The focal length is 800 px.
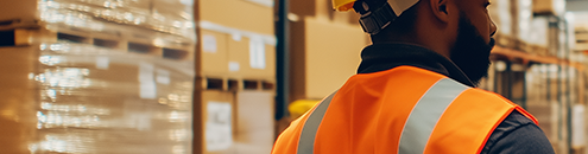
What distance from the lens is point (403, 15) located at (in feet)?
4.65

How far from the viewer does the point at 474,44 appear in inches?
55.2

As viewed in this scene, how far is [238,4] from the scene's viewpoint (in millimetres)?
4942

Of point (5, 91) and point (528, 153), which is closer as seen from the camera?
point (528, 153)

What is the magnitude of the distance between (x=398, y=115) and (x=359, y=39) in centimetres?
485

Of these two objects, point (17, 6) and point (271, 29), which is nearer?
point (17, 6)

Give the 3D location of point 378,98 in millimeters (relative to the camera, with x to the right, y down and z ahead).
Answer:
(143, 38, 1349)

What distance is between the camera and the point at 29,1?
3.51m

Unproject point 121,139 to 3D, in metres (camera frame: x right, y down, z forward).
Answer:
(-0.76, 0.28, 3.84)

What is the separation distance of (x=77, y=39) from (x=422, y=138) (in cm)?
288

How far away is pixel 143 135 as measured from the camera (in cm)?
397

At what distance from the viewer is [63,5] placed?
3.60m

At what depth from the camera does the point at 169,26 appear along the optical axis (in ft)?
13.7

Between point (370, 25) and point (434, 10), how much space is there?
0.14m

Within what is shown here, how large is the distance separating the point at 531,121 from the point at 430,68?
22 cm

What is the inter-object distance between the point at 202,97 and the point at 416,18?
3323 millimetres

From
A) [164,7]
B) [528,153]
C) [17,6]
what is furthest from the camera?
[164,7]

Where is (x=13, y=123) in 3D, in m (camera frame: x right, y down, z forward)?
(-1.11, 0.19, 3.51)

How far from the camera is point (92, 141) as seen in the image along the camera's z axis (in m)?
3.69

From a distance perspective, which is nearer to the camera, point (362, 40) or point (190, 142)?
point (190, 142)

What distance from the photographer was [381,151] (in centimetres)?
126

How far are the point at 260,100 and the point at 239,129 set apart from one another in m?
0.28

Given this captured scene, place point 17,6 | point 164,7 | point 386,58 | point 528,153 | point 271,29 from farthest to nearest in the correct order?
1. point 271,29
2. point 164,7
3. point 17,6
4. point 386,58
5. point 528,153
